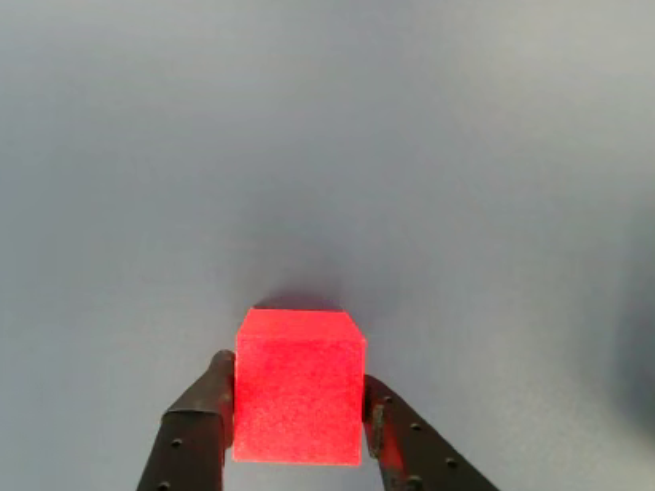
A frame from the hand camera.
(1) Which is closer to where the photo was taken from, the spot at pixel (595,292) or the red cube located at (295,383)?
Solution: the red cube located at (295,383)
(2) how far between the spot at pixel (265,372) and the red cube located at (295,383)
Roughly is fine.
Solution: 0.01 m
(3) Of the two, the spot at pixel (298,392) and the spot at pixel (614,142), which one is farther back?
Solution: the spot at pixel (614,142)
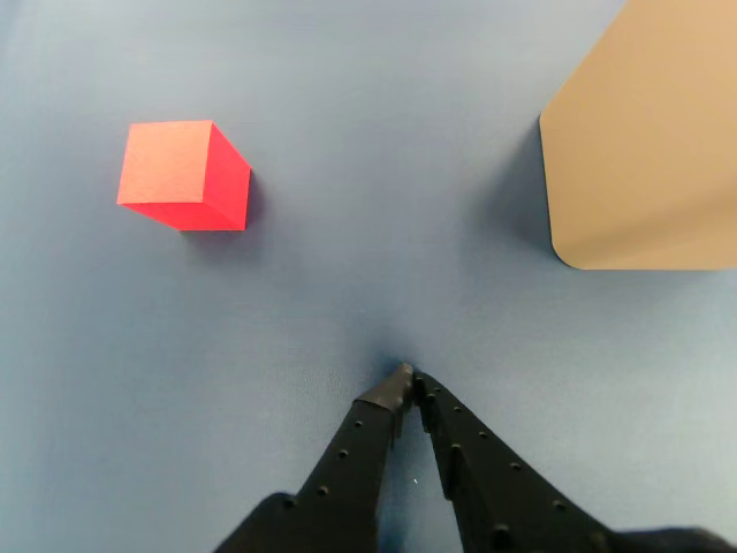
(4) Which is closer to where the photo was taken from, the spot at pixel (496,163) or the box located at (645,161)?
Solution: the box located at (645,161)
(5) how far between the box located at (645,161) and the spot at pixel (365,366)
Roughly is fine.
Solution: 0.14 m
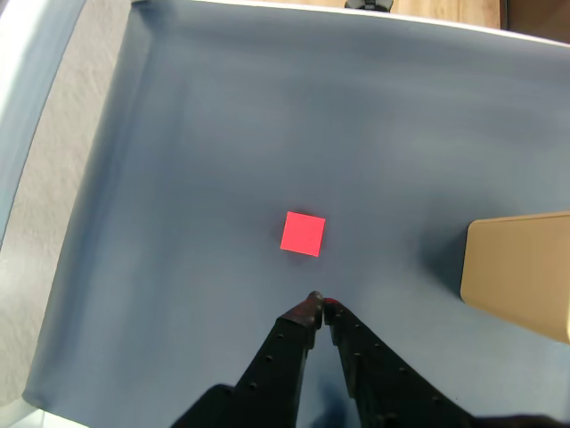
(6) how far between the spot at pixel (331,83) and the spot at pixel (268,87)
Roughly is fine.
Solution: 0.06 m
